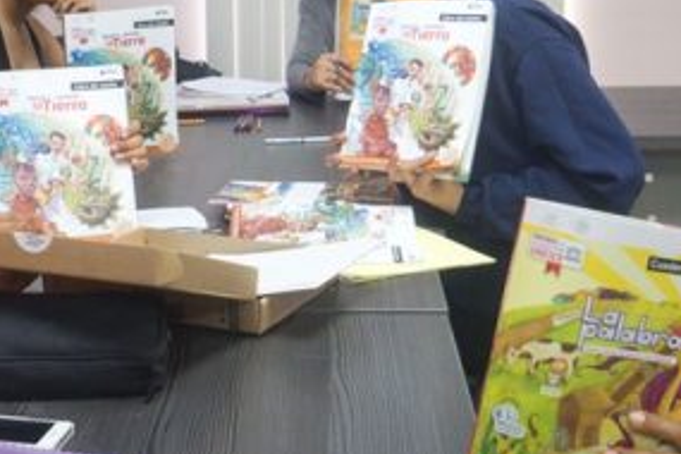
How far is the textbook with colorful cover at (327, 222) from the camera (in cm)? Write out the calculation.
Opposite edges: (214, 200), (414, 236)
Physical size ≈ 35.6 cm
Size in pixels = √((414 − 214)² + (236 − 200)²) = 203 px
Focal length ≈ 1190 px
Distance = focal length × physical size / size in pixels = 1190 × 35.6 / 203 = 208.7 cm
